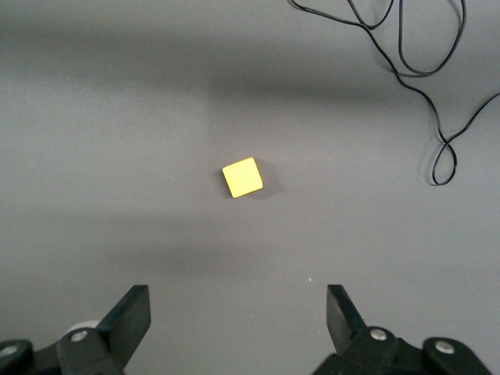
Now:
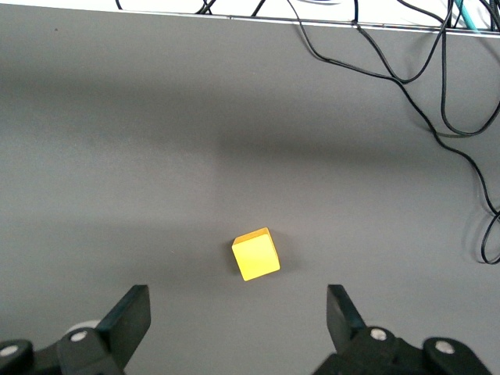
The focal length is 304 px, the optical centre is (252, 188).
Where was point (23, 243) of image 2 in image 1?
[45, 175]
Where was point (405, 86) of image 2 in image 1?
[371, 31]
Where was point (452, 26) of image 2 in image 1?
out of view
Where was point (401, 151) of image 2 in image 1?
[367, 89]
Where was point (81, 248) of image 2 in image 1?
[95, 178]
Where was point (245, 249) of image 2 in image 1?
[234, 172]
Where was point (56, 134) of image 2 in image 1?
[68, 79]
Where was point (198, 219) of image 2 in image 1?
[194, 151]
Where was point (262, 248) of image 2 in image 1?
[248, 171]
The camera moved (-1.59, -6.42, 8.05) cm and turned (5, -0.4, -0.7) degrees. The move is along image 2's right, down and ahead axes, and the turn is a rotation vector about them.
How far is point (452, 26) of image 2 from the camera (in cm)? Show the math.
Match in image 1: out of view, so can't triangulate
Estimated depth ≈ 43.7 cm
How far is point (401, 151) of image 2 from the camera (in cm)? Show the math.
Match in image 1: (367, 89)
Lens distortion: small
Corrected for the turn = (367, 89) rotated by (-5, 0.4, 0.7) degrees = (368, 119)
Shift in x = 368 − 401 = -33 px
Pixels from centre = 368 − 252 = 116 px
Depth = (focal length × move right − pixels from centre × move ahead) ÷ shift = (304 × (-1.59) − 116 × 8.05) ÷ (-33) = (-483.36 − 933.8) ÷ (-33) = -1417.16 ÷ (-33) = 42.9 cm
